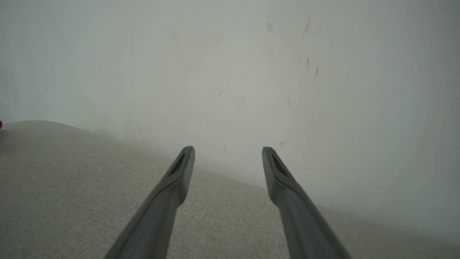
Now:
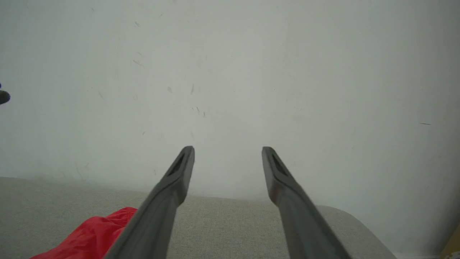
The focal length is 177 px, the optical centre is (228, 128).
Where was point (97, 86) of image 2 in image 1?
[171, 22]
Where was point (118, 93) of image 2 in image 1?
[195, 33]
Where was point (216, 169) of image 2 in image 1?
[317, 164]
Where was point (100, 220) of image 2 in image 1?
hidden
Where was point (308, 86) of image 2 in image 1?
out of view
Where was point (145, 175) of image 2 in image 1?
[213, 151]
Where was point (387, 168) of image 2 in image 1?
out of view
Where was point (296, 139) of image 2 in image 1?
out of view
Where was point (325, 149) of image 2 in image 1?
out of view
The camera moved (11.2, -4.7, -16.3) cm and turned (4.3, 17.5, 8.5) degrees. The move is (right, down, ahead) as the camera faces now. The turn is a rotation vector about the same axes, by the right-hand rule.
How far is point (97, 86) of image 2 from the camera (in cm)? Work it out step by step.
In image 1: (171, 22)
Lens distortion: small
With the camera's turn undone = (171, 22) rotated by (-4.3, -17.5, -8.5) degrees = (89, 38)
Parallax in y = 38 − 86 = -48 px
Pixels from centre = 38 − 128 = -90 px
Depth = (focal length × move down − pixels from centre × move ahead) / parallax = (177 × (-4.7) − (-90) × (-16.3)) / (-48) = (-831.9 − 1467) / (-48) = -2298.9 / (-48) = 47.9 cm
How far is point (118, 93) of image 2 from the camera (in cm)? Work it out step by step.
In image 1: (195, 33)
Lens distortion: small
With the camera's turn undone = (195, 33) rotated by (-4.3, -17.5, -8.5) degrees = (122, 50)
Parallax in y = 50 − 93 = -43 px
Pixels from centre = 50 − 128 = -78 px
Depth = (focal length × move down − pixels from centre × move ahead) / parallax = (177 × (-4.7) − (-78) × (-16.3)) / (-43) = (-831.9 − 1271.4) / (-43) = -2103.3 / (-43) = 48.9 cm
